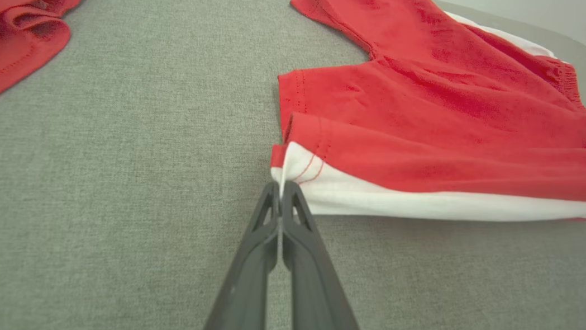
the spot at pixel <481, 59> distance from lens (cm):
24.4
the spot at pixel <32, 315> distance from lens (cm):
10.4
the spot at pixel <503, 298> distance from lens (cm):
17.0
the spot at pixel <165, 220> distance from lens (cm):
13.2
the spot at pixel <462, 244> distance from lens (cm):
17.3
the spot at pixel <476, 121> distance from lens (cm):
22.0
